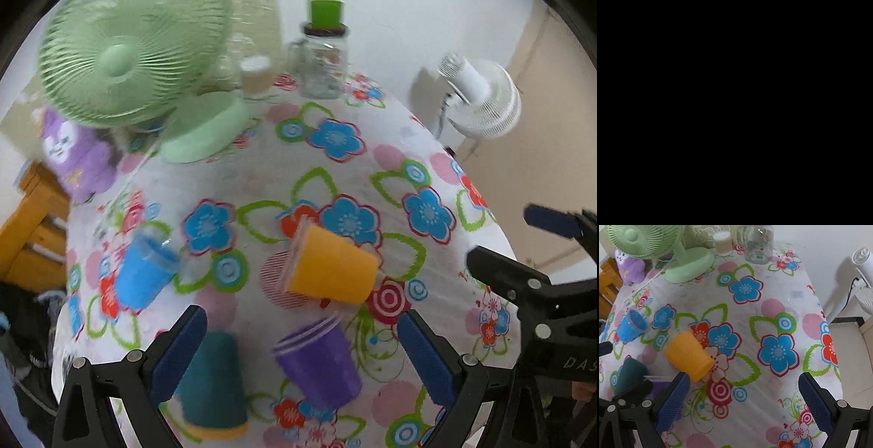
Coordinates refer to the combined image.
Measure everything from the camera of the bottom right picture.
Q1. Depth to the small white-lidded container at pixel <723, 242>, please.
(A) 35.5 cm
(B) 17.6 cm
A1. A

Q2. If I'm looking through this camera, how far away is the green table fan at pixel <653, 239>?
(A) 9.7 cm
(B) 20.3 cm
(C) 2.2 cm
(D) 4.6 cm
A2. B

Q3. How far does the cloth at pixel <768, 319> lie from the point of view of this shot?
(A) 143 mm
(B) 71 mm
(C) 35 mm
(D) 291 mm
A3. D

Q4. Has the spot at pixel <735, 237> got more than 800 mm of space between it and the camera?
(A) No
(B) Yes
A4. A

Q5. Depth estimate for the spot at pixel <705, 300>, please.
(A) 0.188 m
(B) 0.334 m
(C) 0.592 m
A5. B

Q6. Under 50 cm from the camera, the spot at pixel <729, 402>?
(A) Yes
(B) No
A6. A

